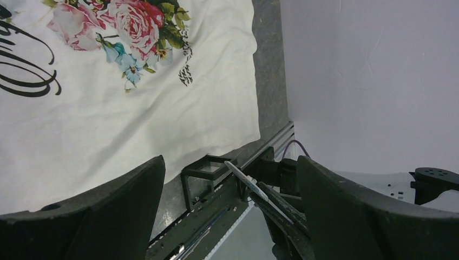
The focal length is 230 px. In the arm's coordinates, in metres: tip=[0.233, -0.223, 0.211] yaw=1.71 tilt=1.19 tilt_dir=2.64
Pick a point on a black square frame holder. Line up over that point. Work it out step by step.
Black square frame holder: pixel (212, 162)
Where the gripper would land: (82, 143)
Error right in the image ≈ 0.222 m
Error up in the image ≈ -0.053 m
Image right, in the arm's axes = (cos(yaw), sin(yaw)) = (cos(1.71), sin(1.71)) = (-0.139, 0.990)
Image up, in the arm's axes = (-sin(yaw), cos(yaw)) = (-0.990, -0.139)
Move = error right · image right + error up · image up = 0.222 · (-0.139, 0.990) + (-0.053) · (-0.990, -0.139) = (0.022, 0.227) m
Goal = tip + move = (0.233, -0.223) + (0.022, 0.227) = (0.255, 0.004) m
Distance to move = √(0.022² + 0.227²) = 0.228 m
Lined up already (within 0.02 m)? 0.228 ≥ 0.02, so no
